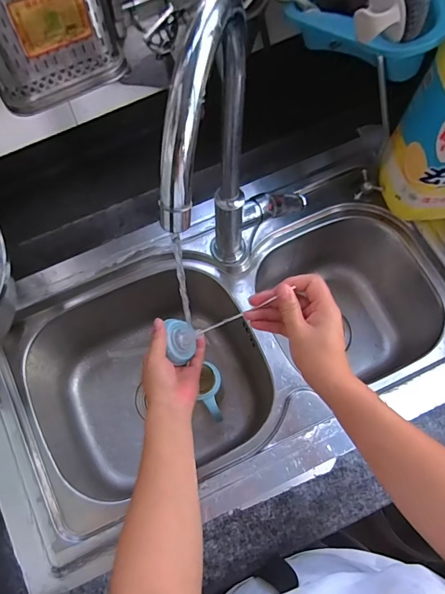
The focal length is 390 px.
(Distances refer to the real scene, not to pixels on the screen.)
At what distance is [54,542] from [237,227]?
50.1 centimetres

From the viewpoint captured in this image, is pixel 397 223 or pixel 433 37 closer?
pixel 433 37

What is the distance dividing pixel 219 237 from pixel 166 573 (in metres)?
0.452

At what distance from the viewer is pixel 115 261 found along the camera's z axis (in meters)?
0.649

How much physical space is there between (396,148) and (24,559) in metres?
0.767

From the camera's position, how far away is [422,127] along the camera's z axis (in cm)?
57.1

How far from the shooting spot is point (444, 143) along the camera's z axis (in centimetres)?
53.8

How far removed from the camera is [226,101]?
0.423 meters

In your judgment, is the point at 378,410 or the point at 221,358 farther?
the point at 221,358

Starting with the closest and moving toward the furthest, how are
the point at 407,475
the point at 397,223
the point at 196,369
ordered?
the point at 407,475 → the point at 196,369 → the point at 397,223

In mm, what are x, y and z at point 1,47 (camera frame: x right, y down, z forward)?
(-235, -254, 464)

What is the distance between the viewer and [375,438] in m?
0.366

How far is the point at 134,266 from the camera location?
650 mm

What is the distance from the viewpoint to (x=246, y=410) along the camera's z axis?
0.706 m

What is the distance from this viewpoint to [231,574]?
44.2 centimetres

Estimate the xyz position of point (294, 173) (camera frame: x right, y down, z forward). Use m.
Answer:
(0.175, -0.284, 1.041)

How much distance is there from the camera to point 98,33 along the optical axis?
1.658 feet

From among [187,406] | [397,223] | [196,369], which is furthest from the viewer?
[397,223]

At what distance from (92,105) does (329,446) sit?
62.8 centimetres

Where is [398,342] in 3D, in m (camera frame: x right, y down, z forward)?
(0.333, 0.096, 0.748)

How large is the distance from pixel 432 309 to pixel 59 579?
28.51 inches

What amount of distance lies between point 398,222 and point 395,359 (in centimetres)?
24.7

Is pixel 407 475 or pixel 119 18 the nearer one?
pixel 407 475
